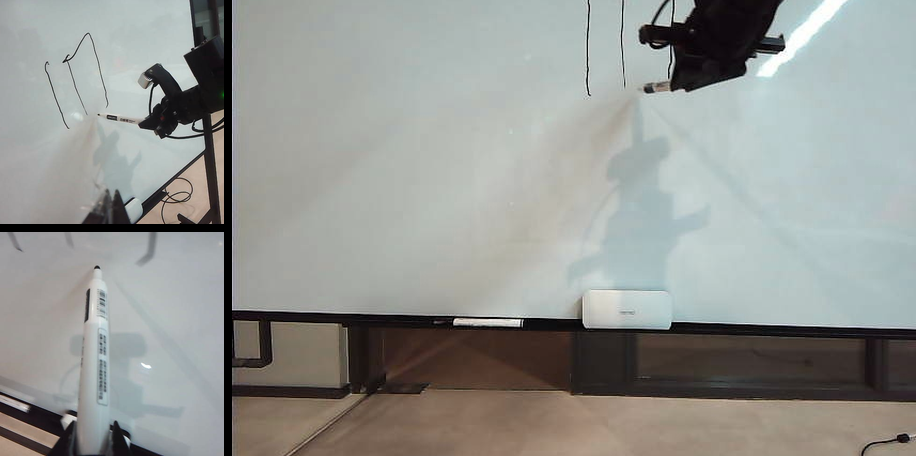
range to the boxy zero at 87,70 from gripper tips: 43 centimetres.
